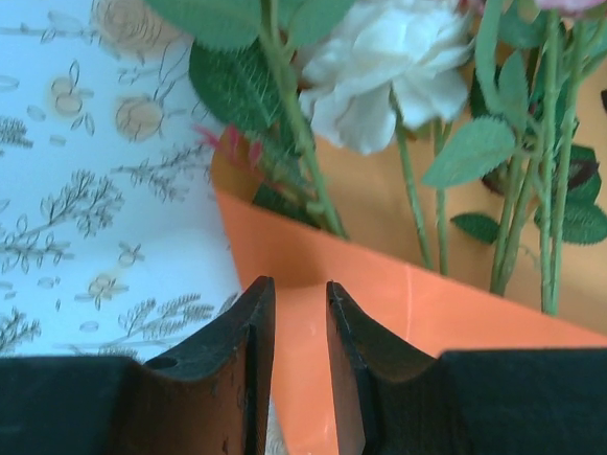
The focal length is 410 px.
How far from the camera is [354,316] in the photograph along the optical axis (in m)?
0.105

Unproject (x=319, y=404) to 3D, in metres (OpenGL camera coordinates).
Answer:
(0.007, -0.079, -0.180)

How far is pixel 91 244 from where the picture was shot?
6.33 inches

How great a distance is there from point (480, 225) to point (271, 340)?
0.131 metres

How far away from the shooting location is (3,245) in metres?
0.151

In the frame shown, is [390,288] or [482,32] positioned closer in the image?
[482,32]

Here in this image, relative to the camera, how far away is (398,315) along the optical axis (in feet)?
0.585

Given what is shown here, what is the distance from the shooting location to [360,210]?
19.6 centimetres

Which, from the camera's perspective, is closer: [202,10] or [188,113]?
[202,10]

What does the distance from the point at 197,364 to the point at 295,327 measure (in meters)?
0.104

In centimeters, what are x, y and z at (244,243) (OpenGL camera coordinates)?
(-2.4, -0.6, -16.4)

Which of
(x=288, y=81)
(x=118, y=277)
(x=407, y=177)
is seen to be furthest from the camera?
(x=407, y=177)

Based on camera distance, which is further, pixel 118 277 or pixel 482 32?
pixel 118 277

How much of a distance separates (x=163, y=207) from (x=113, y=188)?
2.1cm

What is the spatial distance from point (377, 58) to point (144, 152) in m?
0.097

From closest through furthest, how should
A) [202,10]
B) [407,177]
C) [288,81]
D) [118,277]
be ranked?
[202,10] → [288,81] → [118,277] → [407,177]

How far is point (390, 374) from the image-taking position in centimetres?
6.5

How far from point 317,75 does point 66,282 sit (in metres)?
0.127

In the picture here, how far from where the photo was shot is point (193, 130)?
172 mm

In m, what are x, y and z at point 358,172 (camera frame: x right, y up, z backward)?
(0.026, 0.026, -0.195)

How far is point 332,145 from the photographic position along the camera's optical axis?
0.190 meters

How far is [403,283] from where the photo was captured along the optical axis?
17.5cm
